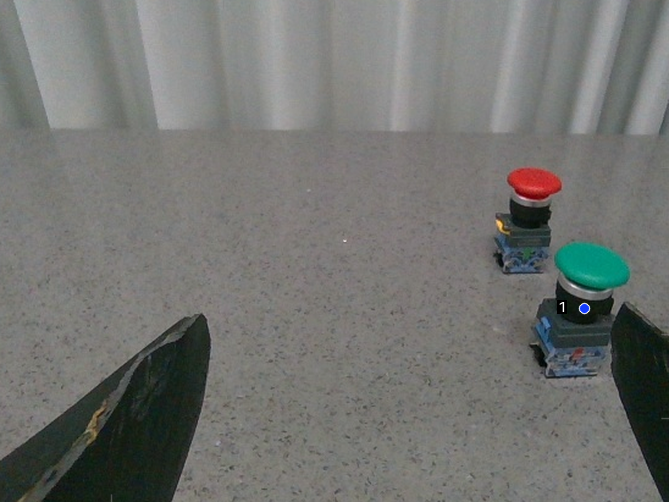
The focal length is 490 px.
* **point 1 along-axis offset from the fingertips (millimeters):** 128
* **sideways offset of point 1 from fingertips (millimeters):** 114 right
